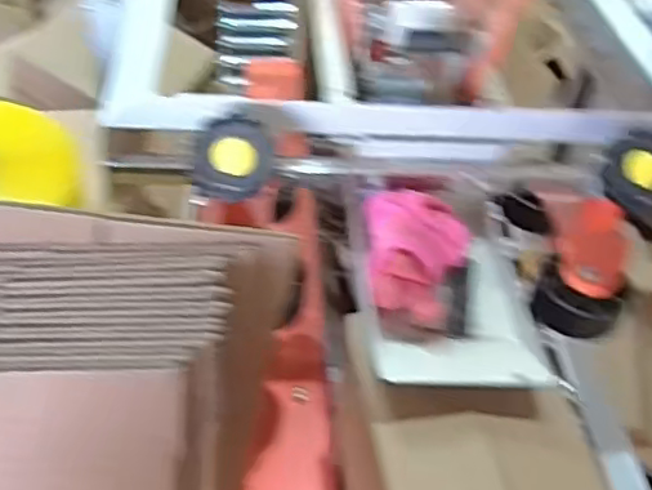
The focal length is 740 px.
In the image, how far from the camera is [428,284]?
570mm

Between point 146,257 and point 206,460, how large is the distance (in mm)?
145

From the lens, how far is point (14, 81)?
128.4 centimetres

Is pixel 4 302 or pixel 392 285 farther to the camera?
pixel 392 285

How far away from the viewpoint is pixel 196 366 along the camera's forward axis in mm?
459

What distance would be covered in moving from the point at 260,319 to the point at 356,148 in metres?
0.168

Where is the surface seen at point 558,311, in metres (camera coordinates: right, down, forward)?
(0.198, 0.056, 0.648)

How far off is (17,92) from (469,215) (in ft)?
3.126

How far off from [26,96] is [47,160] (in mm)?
737

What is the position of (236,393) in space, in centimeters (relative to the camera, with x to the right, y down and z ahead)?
(-6.7, 11.0, 55.0)

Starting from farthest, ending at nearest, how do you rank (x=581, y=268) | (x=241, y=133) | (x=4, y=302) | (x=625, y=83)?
(x=625, y=83)
(x=581, y=268)
(x=241, y=133)
(x=4, y=302)

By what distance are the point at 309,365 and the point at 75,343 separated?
33.0 cm

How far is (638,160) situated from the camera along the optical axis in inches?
23.43

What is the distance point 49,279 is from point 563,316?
420 millimetres

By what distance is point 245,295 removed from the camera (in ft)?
1.740

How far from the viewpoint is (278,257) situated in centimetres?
54.3

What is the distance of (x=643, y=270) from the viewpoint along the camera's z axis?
2.545m

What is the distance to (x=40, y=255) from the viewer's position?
50.5cm

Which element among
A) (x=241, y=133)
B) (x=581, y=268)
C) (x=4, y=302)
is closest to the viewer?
(x=4, y=302)

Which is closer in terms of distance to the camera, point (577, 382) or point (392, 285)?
point (392, 285)

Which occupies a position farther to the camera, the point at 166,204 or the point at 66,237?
the point at 166,204

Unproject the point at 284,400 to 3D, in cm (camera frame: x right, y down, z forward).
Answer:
(-4.1, 15.0, 72.3)

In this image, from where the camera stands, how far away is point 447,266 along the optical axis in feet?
1.942
